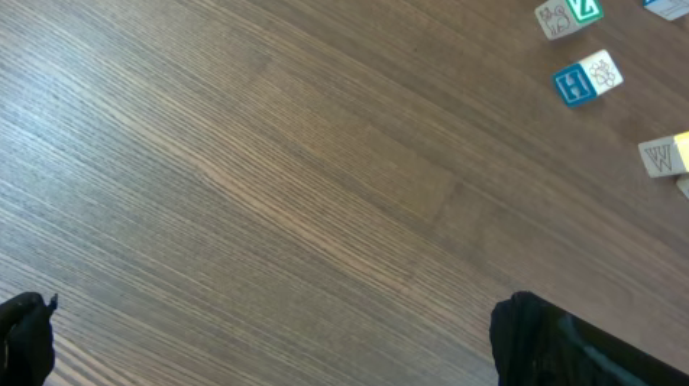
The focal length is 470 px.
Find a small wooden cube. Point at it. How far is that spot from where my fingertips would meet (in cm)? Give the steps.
Where the fingertips would meet: at (274, 317), depth ≈ 9.5 cm
Small wooden cube: at (675, 155), depth ≈ 36.6 cm
Ahead = object depth - fingertip depth = 36.6 - 9.5 = 27.1 cm
Right of the fingertips ≈ 31.3 cm
Down from the fingertips ≈ -3.1 cm
Total distance = √(ahead² + right² + down²) = √(27.1² + 31.3² + (-3.1)²) = 41.5 cm
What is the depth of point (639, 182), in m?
0.384
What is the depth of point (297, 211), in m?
0.317
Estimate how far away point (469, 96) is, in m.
0.367
